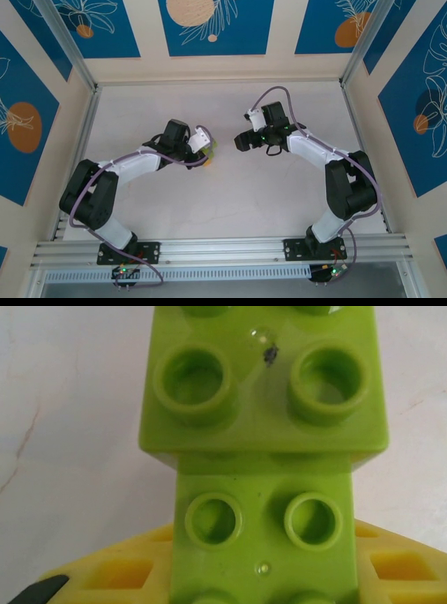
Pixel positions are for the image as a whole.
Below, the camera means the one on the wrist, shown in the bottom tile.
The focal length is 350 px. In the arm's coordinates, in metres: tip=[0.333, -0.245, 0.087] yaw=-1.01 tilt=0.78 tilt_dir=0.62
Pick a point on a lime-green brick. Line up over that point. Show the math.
Lime-green brick: pixel (268, 535)
Where the gripper would land: (263, 536)
Error right in the image ≈ 0.003 m
Error up in the image ≈ 0.001 m
Image right, in the arm's axes = (cos(yaw), sin(yaw)) = (cos(-1.01), sin(-1.01)) = (0.532, -0.847)
Image up, in the arm's axes = (-sin(yaw), cos(yaw)) = (0.847, 0.532)
Move = error right * image right + error up * image up = 0.003 * (0.532, -0.847) + 0.001 * (0.847, 0.532) = (0.002, -0.002) m
New position = tip + move = (0.333, -0.245) + (0.002, -0.002) = (0.335, -0.247) m
Distance to move = sqrt(0.002^2 + (-0.002)^2) = 0.003 m
Lined up already (within 0.02 m)? 0.003 < 0.02, so yes
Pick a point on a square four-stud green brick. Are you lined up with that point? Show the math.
Square four-stud green brick: pixel (266, 346)
Where the gripper would land: (263, 536)
Error right in the image ≈ 0.004 m
Error up in the image ≈ 0.028 m
Image right, in the arm's axes = (cos(yaw), sin(yaw)) = (cos(-1.01), sin(-1.01)) = (0.532, -0.847)
Image up, in the arm's axes = (-sin(yaw), cos(yaw)) = (0.847, 0.532)
Move = error right * image right + error up * image up = 0.004 * (0.532, -0.847) + 0.028 * (0.847, 0.532) = (0.026, 0.012) m
New position = tip + move = (0.333, -0.245) + (0.026, 0.012) = (0.359, -0.233) m
Distance to move = sqrt(0.026^2 + 0.012^2) = 0.029 m
Lined up (within 0.02 m)? 0.029 >= 0.02, so no
